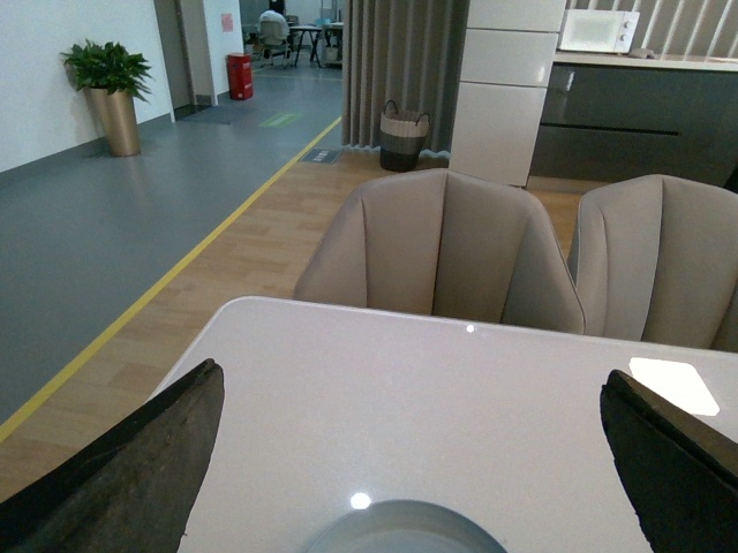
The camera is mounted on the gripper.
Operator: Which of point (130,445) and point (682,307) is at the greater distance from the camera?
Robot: Point (682,307) is further away.
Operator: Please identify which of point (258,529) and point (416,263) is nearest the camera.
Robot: Point (258,529) is closer to the camera.
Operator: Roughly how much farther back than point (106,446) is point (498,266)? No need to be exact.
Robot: Close to 28 inches.
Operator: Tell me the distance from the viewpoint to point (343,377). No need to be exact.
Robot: Estimated at 24 inches.
